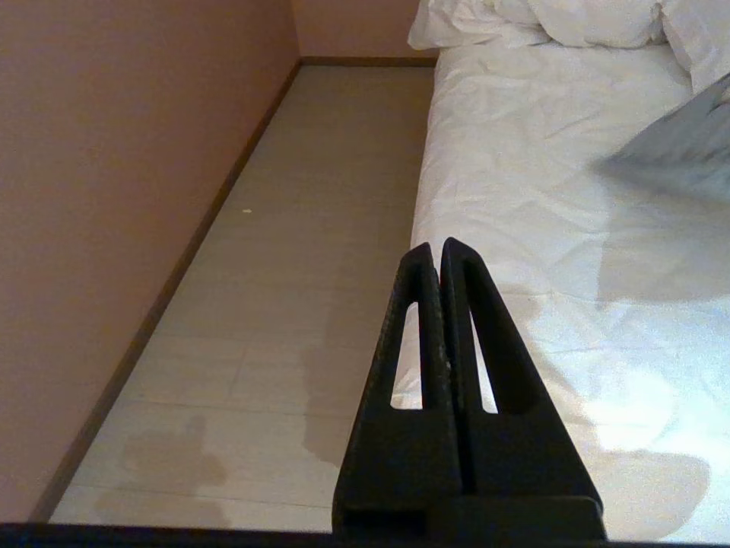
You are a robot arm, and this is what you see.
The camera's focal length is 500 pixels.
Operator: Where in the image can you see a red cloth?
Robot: This photo doesn't show any red cloth.
